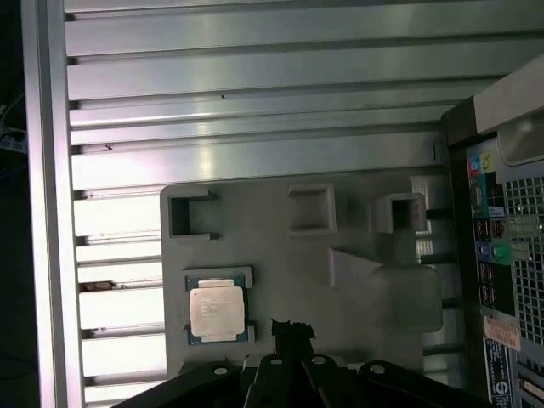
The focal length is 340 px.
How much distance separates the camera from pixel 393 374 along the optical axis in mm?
102

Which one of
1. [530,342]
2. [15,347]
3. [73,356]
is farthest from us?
[15,347]

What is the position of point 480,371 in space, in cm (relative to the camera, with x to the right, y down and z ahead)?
(17.5, 13.5, 27.8)

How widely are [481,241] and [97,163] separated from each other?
1.082ft

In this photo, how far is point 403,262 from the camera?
291 millimetres

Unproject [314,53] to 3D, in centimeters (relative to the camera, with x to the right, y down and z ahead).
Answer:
(3.9, -13.9, 30.0)

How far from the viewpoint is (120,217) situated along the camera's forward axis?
0.949 feet

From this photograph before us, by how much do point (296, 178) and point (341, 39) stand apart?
13.4cm

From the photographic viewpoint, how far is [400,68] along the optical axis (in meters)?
0.302

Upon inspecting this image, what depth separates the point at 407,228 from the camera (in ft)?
0.887

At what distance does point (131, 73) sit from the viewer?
11.63 inches

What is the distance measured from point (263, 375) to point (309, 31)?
0.966 feet

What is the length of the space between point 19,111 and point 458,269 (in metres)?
1.334

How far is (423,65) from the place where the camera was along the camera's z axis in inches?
11.91

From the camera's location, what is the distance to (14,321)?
1074 mm

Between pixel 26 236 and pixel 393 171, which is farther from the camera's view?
pixel 26 236

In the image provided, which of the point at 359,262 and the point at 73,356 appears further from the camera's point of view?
the point at 73,356

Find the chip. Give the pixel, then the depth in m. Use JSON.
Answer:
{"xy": [217, 310], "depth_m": 0.268}
